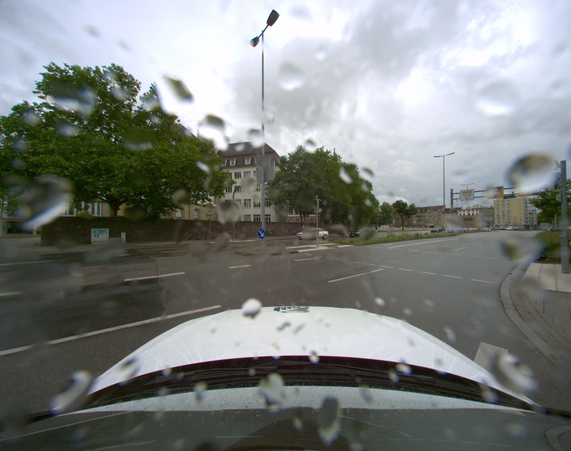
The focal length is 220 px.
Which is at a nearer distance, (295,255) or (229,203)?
(295,255)

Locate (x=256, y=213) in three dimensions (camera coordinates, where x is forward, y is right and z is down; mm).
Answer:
(47889, -6421, -2650)

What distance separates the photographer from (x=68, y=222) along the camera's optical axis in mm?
17929

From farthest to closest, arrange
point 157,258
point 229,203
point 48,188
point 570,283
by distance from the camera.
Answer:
point 229,203, point 48,188, point 157,258, point 570,283

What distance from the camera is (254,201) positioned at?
48.3 meters

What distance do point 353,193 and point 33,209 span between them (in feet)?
191

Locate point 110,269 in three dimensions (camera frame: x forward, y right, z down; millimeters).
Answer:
(6864, -5493, 1379)

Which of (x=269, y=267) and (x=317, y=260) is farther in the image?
(x=317, y=260)

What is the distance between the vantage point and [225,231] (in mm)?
28128

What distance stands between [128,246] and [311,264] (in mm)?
16637

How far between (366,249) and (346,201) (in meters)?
31.4

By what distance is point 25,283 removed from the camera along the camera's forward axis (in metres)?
5.31

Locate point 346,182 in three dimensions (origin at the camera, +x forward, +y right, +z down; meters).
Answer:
(46.24, 13.12, -9.21)

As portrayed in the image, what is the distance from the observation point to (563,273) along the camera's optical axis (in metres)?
6.53

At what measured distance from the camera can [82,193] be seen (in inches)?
841

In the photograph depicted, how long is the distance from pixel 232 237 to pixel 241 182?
23.0 metres

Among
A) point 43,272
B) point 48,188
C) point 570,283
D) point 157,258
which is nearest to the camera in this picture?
point 570,283

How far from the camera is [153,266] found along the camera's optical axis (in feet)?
24.4

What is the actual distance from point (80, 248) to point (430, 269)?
70.7 ft

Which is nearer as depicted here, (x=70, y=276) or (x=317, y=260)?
(x=70, y=276)

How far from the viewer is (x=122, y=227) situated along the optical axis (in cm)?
2047

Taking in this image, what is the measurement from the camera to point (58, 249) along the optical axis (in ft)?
50.1

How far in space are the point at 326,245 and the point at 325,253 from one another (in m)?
3.72
